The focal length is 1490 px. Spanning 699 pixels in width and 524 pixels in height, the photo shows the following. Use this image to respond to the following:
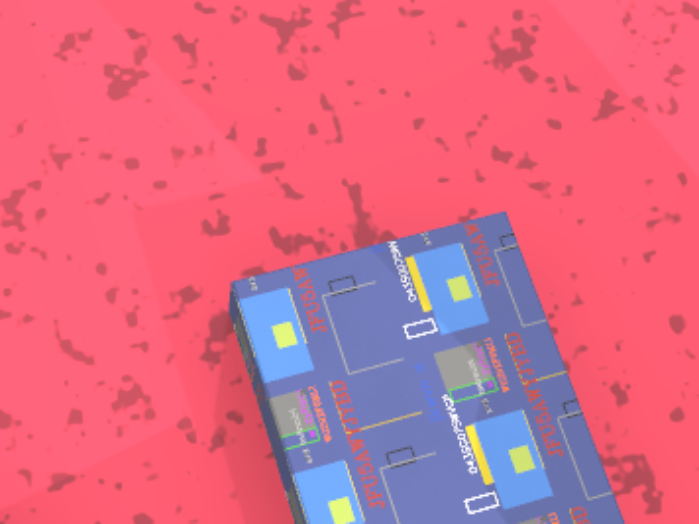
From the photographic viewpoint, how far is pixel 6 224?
0.49 meters

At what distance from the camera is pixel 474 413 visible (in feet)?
1.49

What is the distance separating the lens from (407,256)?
472 mm

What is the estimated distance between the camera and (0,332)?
475 millimetres

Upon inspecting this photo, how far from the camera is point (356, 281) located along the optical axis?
0.47m

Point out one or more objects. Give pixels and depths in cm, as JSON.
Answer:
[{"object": "box", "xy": [425, 430], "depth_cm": 45.0}]
